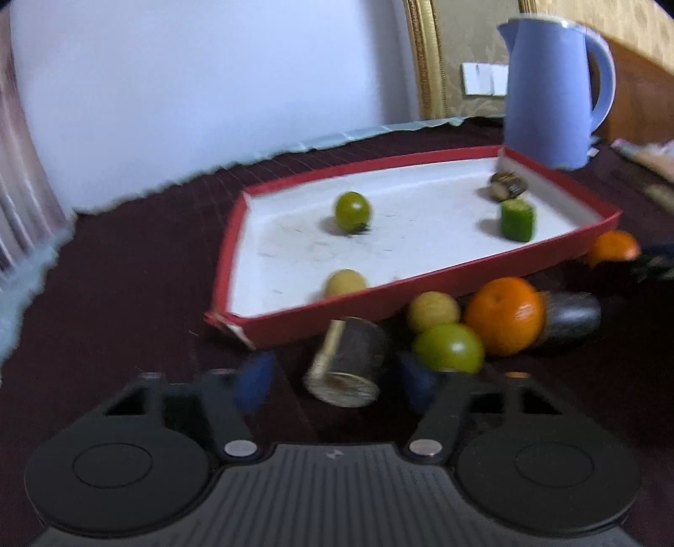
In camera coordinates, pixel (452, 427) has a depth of 7 centimetres.
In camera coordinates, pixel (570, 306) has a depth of 13 centimetres.
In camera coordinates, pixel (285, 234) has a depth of 29 centimetres.
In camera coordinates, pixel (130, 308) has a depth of 24 centimetres.
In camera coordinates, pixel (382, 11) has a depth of 60 centimetres.
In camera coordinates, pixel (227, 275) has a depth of 20 centimetres.
